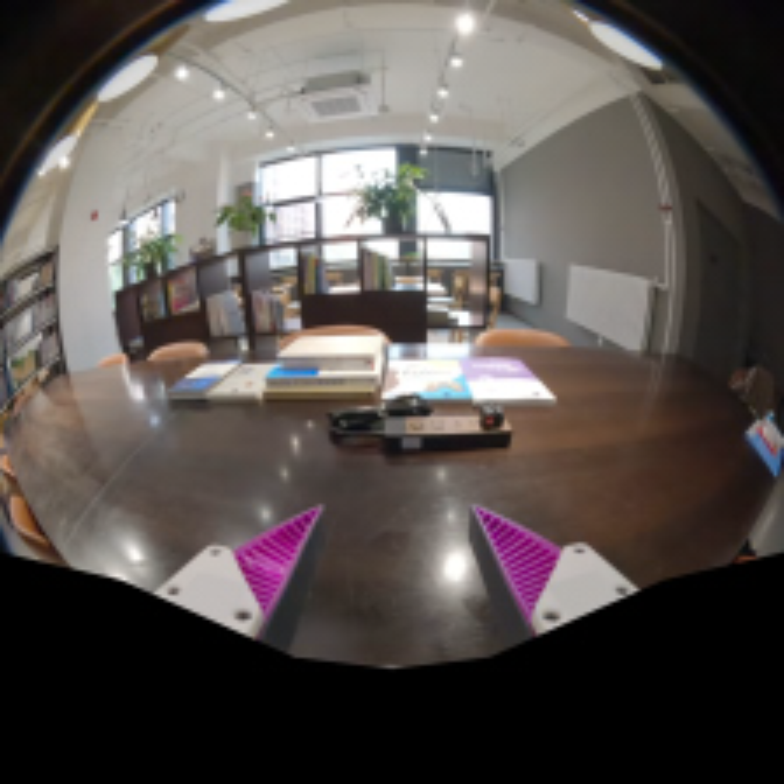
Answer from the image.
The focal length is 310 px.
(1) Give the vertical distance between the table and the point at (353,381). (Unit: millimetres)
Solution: about 34 mm
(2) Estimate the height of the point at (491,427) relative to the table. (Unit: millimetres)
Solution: about 32 mm
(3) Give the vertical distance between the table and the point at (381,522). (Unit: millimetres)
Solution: about 0 mm
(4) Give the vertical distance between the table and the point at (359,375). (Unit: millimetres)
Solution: about 47 mm
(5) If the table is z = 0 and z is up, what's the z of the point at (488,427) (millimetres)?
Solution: about 32 mm
